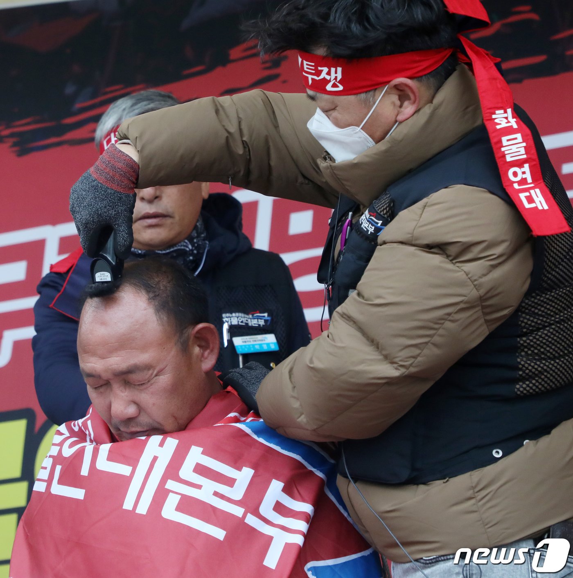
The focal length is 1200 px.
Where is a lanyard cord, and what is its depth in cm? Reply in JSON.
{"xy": [330, 262], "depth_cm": 166.6}
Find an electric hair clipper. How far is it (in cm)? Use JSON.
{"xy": [106, 259], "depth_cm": 169.1}
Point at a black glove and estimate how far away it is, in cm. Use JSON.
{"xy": [105, 201], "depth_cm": 162.2}
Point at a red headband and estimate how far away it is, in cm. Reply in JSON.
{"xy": [366, 70], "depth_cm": 152.1}
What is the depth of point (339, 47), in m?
1.518
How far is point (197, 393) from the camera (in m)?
1.783
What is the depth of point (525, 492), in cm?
149.9
